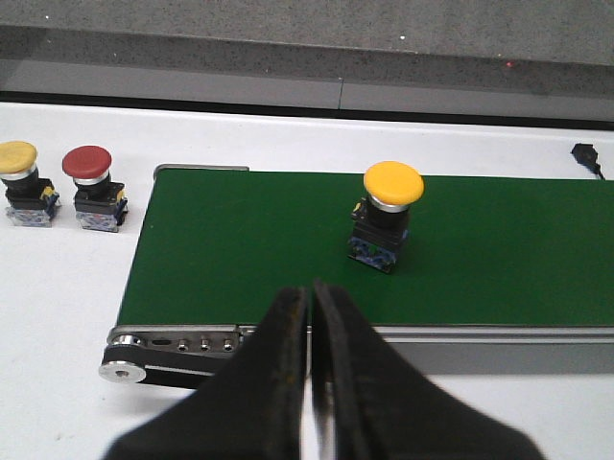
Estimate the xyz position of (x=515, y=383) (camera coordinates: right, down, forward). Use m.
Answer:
(0.158, 0.134, 0.362)

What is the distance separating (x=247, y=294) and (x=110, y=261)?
16.3 centimetres

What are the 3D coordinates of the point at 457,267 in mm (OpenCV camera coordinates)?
(110, 44, 347)

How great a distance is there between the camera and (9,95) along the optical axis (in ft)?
1.837

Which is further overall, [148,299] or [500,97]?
[500,97]

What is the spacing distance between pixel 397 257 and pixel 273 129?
28.6cm

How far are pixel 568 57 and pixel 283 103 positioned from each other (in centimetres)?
33.0

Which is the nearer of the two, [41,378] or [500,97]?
[41,378]

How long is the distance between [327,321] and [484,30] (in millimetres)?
566

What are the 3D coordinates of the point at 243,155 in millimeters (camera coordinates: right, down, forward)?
(-72, -59, 524)

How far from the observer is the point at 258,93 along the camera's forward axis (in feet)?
1.852

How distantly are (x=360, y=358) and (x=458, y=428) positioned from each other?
0.87 inches

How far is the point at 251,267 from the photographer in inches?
13.16

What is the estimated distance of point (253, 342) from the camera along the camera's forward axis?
87 mm

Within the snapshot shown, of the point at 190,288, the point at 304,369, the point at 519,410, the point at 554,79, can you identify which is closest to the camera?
the point at 304,369

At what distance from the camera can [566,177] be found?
53.8 centimetres

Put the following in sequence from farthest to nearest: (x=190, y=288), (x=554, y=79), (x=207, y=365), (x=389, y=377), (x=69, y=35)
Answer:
(x=554, y=79) > (x=69, y=35) > (x=190, y=288) > (x=207, y=365) > (x=389, y=377)

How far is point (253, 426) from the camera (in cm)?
6.1

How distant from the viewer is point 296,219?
0.369 meters

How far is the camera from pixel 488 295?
33.2cm

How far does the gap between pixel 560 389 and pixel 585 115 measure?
38.6 centimetres

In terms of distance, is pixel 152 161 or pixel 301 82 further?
pixel 301 82

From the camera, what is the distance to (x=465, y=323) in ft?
1.034
